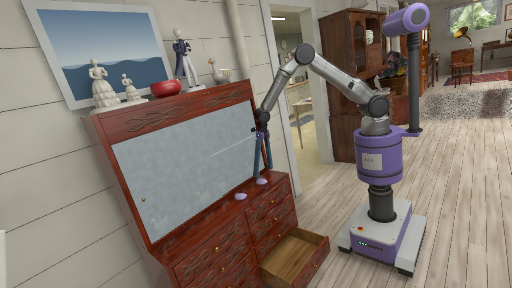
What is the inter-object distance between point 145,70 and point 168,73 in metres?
0.145

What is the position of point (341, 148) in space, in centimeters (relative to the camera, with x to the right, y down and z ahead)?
(119.5, 6.3, 321.3)

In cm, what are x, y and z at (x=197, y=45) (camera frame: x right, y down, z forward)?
(-42.3, -71.3, 166.3)

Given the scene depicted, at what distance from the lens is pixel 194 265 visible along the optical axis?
3.932 feet

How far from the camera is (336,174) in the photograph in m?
2.992

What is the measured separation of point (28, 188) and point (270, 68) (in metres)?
1.937

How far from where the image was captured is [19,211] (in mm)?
1046

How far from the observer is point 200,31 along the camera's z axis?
1676 mm

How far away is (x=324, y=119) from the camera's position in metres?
3.097

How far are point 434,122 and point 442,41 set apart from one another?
6114 millimetres

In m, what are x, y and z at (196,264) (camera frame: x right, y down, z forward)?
(-0.312, 0.633, 1.207)

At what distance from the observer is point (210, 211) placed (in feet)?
4.868

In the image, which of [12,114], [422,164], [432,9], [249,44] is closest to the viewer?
[12,114]

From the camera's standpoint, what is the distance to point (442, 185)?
231.3 cm

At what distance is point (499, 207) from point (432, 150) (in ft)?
4.278

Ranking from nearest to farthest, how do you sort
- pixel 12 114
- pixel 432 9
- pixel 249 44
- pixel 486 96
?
pixel 12 114, pixel 249 44, pixel 486 96, pixel 432 9

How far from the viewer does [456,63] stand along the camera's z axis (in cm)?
683.2

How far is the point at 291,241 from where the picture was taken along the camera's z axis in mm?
1910

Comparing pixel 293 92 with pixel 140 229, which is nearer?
pixel 140 229

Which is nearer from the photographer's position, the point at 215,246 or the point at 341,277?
the point at 215,246

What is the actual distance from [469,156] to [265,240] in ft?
9.042

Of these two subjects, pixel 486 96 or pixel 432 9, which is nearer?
pixel 486 96

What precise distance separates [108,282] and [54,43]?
129.6cm
